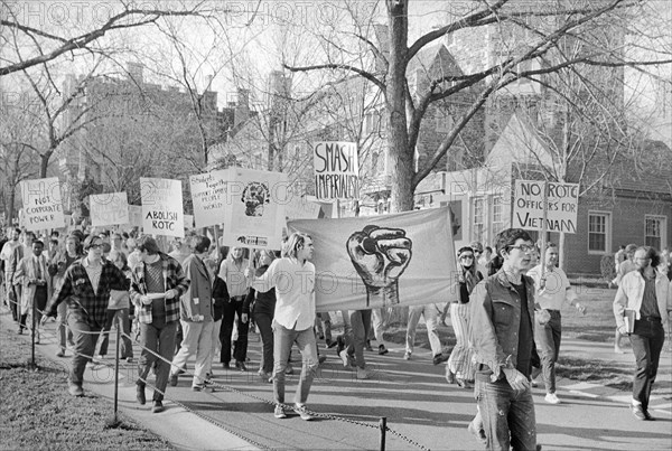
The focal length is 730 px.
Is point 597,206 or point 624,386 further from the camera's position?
point 597,206

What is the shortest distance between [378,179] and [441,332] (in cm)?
1948

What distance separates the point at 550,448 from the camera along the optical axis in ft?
22.9

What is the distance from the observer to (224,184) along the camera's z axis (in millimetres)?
11078

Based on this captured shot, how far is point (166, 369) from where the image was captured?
26.7 feet

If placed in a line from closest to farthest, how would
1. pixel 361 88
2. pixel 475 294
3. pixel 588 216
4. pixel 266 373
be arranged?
pixel 475 294 < pixel 266 373 < pixel 361 88 < pixel 588 216

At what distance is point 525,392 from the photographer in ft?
16.1

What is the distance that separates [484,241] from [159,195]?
67.0 feet

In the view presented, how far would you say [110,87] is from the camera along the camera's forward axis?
14883 mm

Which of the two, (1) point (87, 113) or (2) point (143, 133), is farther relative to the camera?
(2) point (143, 133)

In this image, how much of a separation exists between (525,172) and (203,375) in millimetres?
20113

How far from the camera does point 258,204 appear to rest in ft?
33.2

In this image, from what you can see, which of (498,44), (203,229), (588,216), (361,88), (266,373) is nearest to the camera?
(266,373)

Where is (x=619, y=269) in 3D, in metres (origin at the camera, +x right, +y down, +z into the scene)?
(5.87, 0.90, 15.11)

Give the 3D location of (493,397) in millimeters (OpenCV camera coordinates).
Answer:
(1057, 1159, 4914)

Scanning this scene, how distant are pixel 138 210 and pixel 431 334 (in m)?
16.0

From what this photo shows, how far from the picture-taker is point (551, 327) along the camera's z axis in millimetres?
9094

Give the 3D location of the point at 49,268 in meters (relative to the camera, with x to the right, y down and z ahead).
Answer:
(-5.12, 0.76, 13.08)

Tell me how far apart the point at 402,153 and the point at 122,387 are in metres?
8.07

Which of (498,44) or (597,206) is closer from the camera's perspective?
(498,44)

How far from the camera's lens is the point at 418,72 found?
2394cm

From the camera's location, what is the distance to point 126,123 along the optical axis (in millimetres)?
34438

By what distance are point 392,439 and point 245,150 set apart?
1867 centimetres
